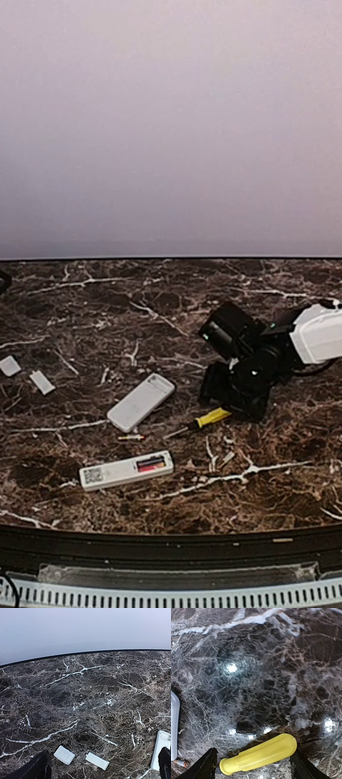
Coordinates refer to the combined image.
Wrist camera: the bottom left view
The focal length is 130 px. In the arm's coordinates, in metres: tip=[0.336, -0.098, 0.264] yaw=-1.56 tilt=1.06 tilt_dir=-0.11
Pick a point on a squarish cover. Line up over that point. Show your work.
Squarish cover: pixel (64, 754)
Going straight down, the gripper lands at: (84, 766)
Error right in the image ≈ -0.055 m
Error up in the image ≈ 0.029 m
Image right, in the arm's axes = (cos(yaw), sin(yaw)) = (cos(-1.56), sin(-1.56)) = (0.011, -1.000)
Image up, in the arm's axes = (-sin(yaw), cos(yaw)) = (1.000, 0.011)
Move = error right × image right + error up × image up = -0.055 × (0.011, -1.000) + 0.029 × (1.000, 0.011) = (0.028, 0.055) m
New position = tip + move = (0.336, -0.098) + (0.028, 0.055) = (0.364, -0.043) m
Length of the move = √(0.028² + 0.055²) = 0.062 m
Lined up before the move (within 0.02 m)? 0.062 ≥ 0.02, so no
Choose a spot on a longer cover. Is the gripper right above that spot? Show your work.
Longer cover: pixel (97, 761)
Going straight down, the gripper lands at: (84, 766)
Error right in the image ≈ 0.032 m
Error up in the image ≈ 0.017 m
Image right, in the arm's axes = (cos(yaw), sin(yaw)) = (cos(-1.56), sin(-1.56)) = (0.011, -1.000)
Image up, in the arm's axes = (-sin(yaw), cos(yaw)) = (1.000, 0.011)
Move = error right × image right + error up × image up = 0.032 × (0.011, -1.000) + 0.017 × (1.000, 0.011) = (0.017, -0.032) m
New position = tip + move = (0.336, -0.098) + (0.017, -0.032) = (0.353, -0.130) m
Length of the move = √(0.017² + (-0.032)²) = 0.036 m
Lined up (within 0.02 m)? 0.036 ≥ 0.02, so no
